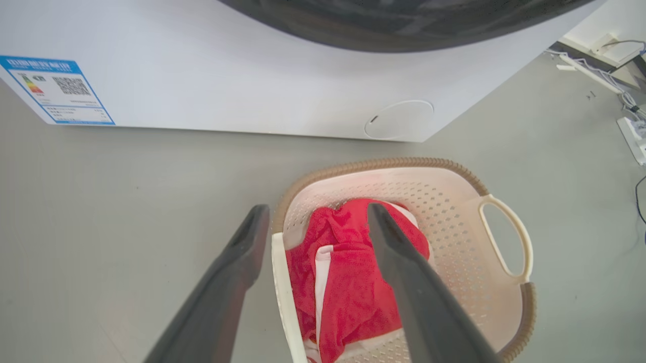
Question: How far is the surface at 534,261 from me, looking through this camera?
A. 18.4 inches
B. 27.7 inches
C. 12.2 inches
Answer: A. 18.4 inches

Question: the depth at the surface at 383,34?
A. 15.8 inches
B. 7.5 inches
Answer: B. 7.5 inches

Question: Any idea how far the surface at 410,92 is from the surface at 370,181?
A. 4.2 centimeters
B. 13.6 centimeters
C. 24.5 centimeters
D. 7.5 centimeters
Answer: B. 13.6 centimeters

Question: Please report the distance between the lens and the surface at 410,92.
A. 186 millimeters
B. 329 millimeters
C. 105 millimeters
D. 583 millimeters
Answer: B. 329 millimeters

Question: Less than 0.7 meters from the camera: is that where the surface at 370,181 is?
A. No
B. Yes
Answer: B. Yes

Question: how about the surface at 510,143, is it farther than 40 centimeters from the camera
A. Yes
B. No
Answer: A. Yes

